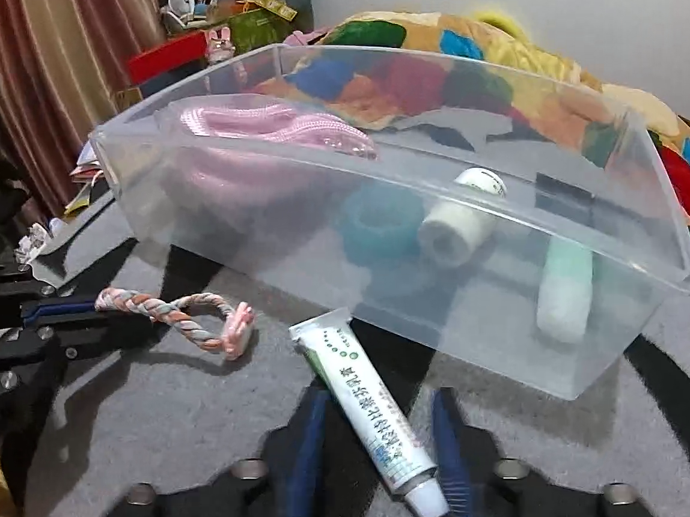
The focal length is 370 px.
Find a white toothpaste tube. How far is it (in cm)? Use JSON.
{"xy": [365, 397], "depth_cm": 11.8}
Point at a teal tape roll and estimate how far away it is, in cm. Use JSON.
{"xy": [380, 223], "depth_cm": 10.4}
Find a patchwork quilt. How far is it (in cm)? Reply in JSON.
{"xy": [439, 72], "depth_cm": 19.2}
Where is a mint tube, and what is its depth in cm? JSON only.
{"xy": [564, 295], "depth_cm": 9.2}
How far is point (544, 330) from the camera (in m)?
0.105
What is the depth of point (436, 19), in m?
0.595
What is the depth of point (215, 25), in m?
1.159
